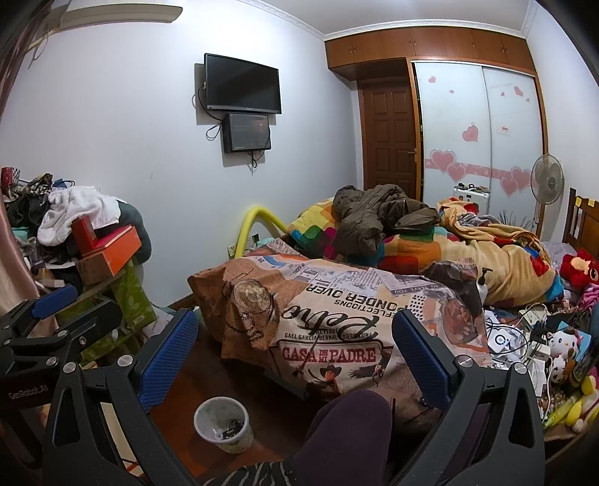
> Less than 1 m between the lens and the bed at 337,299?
Yes
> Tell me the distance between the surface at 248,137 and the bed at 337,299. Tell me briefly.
The 3D distance between the surface at 248,137 and the bed at 337,299 comes to 1.33 m.
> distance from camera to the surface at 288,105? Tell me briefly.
Looking through the camera, the surface at 288,105 is about 1.84 m away.
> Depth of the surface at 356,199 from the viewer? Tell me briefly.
The camera sees the surface at 356,199 at a depth of 1.03 m.
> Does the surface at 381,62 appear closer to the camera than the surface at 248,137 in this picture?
No
